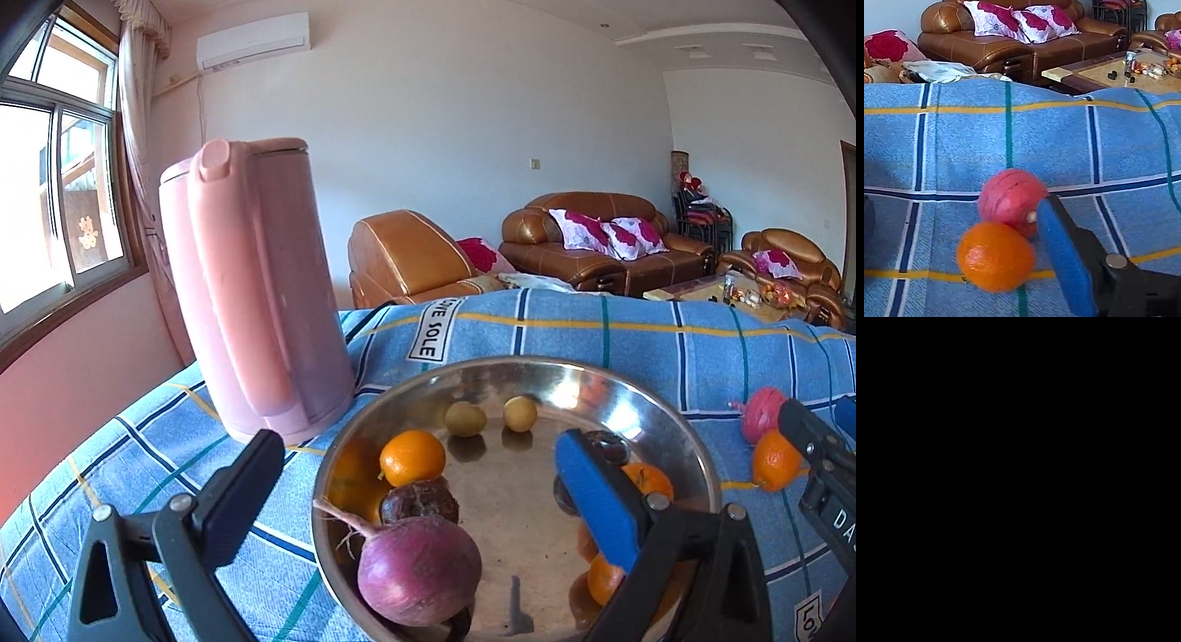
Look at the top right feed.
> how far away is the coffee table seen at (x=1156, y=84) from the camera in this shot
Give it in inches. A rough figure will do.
around 59 inches
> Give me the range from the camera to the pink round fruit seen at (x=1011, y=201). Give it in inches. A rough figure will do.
around 7 inches
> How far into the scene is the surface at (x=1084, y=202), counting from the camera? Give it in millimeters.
around 251 millimeters
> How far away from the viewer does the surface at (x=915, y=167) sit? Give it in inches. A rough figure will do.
around 10 inches
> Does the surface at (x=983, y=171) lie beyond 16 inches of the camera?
no
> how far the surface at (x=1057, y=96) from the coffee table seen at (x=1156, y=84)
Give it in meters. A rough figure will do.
around 1.47 meters
